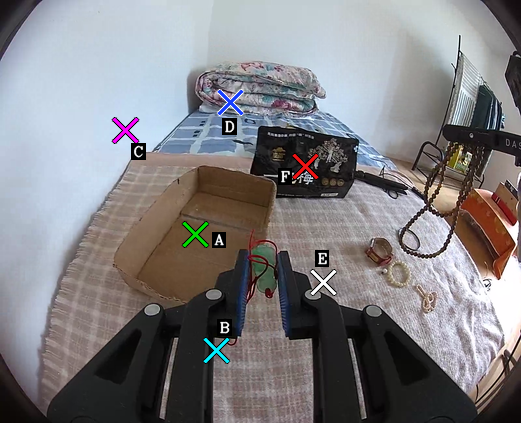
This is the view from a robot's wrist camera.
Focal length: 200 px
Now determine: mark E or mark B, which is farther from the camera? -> mark E
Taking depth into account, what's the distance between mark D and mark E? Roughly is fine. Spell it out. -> one thousand thirty-six millimetres
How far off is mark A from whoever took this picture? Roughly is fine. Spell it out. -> three hundred twenty-one millimetres
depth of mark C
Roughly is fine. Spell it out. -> four hundred twenty-one millimetres
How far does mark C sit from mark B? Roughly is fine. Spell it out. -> five hundred forty-one millimetres
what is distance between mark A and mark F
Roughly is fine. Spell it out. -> two hundred fifty-nine millimetres
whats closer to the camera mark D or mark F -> mark F
